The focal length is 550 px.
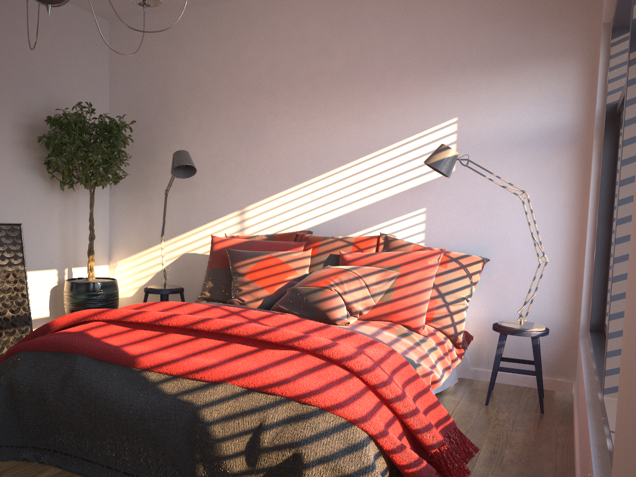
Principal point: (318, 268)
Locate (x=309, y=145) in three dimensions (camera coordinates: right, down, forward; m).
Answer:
(-0.07, -0.99, 4.39)

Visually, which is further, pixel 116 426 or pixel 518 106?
pixel 518 106

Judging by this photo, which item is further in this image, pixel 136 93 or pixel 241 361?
pixel 136 93

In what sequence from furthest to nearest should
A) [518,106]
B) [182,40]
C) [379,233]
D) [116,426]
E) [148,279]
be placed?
[148,279], [182,40], [379,233], [518,106], [116,426]

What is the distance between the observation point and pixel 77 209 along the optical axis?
16.3ft

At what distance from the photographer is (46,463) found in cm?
241

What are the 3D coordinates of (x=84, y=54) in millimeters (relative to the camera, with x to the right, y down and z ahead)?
(-2092, -1918, 4933)

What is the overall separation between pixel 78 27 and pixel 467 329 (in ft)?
13.8

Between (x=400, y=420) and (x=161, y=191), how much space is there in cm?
363

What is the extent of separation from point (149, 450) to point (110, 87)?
407cm

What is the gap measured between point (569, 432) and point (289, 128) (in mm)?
2974

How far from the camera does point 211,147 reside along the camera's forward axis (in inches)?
188

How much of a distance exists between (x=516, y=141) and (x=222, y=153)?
2397mm

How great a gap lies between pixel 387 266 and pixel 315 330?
1072 millimetres

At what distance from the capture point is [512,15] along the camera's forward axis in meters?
3.71

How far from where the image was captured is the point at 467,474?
2.03 metres

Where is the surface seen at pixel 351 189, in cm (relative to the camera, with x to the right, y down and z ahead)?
(26, -61, 427)

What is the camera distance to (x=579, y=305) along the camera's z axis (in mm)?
3661

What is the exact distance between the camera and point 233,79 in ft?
15.2

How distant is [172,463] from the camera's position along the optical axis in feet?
7.13

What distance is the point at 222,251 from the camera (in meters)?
4.07

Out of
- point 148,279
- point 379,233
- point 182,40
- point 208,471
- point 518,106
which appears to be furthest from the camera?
point 148,279

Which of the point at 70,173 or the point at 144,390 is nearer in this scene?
the point at 144,390
